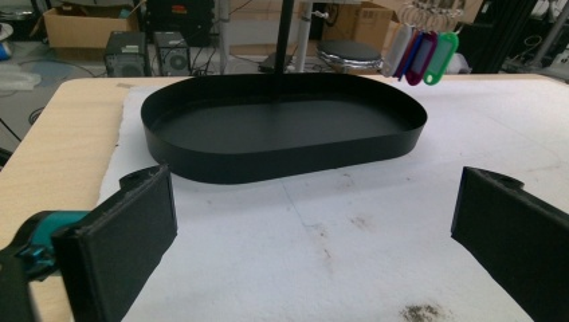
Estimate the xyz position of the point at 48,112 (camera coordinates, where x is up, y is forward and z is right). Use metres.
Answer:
(0.057, 0.335, -0.273)

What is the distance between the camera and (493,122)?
1.300ft

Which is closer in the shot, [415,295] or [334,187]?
[415,295]

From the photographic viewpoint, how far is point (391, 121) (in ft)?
1.171

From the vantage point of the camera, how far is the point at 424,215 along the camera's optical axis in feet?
0.766

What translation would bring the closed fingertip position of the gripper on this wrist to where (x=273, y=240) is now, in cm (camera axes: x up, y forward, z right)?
(-4.7, 8.4, -1.7)

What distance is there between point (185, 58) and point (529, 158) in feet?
5.317

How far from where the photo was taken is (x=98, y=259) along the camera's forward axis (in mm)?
56

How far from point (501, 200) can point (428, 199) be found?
0.191 metres

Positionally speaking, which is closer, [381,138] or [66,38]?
[381,138]

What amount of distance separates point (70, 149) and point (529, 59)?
11.808 feet

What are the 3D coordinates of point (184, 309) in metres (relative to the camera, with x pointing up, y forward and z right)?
(-0.079, 0.155, -0.054)

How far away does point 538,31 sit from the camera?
8.547 ft

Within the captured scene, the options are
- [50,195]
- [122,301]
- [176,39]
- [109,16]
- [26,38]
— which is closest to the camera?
[122,301]

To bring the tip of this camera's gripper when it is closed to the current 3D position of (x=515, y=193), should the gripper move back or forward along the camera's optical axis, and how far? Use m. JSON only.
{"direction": "back", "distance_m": 0.044}

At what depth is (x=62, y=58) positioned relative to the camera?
2112 millimetres

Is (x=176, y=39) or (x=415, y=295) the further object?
(x=176, y=39)

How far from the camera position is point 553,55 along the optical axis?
258.4 centimetres

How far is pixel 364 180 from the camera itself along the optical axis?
0.263 meters

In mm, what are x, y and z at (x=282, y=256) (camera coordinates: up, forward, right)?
(-62, 189, -1)

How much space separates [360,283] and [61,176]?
25.9 centimetres

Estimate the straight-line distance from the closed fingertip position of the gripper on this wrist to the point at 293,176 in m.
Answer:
0.143

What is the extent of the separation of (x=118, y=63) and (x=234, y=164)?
1.394 meters

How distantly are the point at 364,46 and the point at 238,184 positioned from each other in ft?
4.653

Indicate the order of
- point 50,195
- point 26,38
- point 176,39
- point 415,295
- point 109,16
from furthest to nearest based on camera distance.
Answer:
point 26,38 → point 109,16 → point 176,39 → point 50,195 → point 415,295

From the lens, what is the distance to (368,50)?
4.566 feet

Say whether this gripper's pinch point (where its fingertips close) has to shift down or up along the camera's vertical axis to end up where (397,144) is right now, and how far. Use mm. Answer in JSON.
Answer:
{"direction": "up", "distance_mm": 24}
